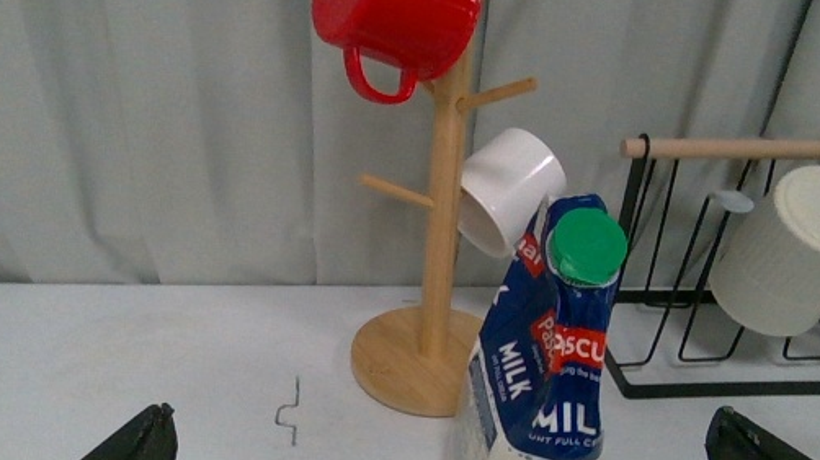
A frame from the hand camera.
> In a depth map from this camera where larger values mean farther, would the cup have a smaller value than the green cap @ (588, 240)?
No.
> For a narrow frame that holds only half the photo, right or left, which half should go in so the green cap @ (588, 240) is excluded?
Left.
